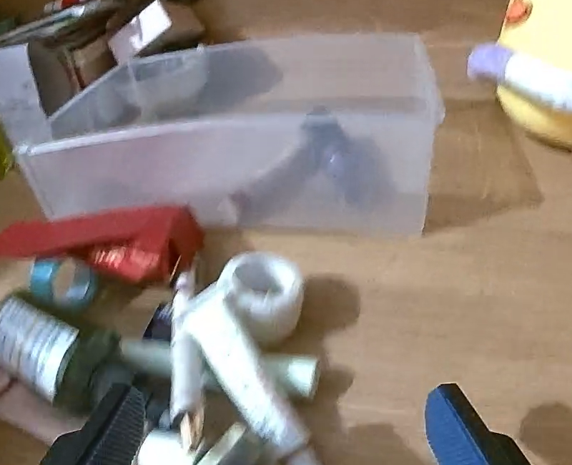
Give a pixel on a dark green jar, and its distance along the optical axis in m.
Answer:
(41, 346), 0.150 m

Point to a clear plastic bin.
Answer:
[232,162]

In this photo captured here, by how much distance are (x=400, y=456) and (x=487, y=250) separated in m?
0.13

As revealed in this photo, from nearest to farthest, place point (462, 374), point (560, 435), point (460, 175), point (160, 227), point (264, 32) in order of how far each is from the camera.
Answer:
point (560, 435), point (462, 374), point (160, 227), point (460, 175), point (264, 32)

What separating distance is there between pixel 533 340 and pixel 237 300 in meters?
0.13

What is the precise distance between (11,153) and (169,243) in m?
0.35

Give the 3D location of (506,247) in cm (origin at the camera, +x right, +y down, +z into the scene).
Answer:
(12.2, 0.6, 22.2)

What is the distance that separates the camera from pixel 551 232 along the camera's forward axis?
225 millimetres

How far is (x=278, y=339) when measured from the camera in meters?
0.19

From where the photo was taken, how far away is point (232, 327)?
0.544 feet

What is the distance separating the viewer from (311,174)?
0.746 feet

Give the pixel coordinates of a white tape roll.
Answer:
(262, 297)

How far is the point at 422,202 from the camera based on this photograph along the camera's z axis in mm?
225

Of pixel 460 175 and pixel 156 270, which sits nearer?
pixel 156 270

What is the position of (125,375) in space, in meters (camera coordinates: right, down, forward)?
(-0.062, 0.054, 0.156)

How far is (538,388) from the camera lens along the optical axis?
0.15m

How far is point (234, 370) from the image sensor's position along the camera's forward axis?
15.6cm

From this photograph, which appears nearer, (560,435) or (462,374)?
(560,435)

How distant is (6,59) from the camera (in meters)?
0.34

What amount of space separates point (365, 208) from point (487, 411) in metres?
0.12
